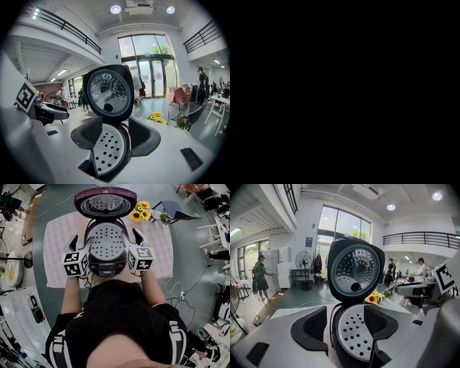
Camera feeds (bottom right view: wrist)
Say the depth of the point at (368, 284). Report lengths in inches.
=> It's about 11.4 inches away.
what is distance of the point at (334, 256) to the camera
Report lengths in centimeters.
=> It's 18.8 centimeters away.
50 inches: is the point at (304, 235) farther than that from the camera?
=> yep
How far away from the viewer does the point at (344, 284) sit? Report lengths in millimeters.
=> It's roughly 250 millimeters from the lens.
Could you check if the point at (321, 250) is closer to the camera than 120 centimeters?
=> nope
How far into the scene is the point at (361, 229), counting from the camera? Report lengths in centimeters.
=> About 349.4 centimeters from the camera.
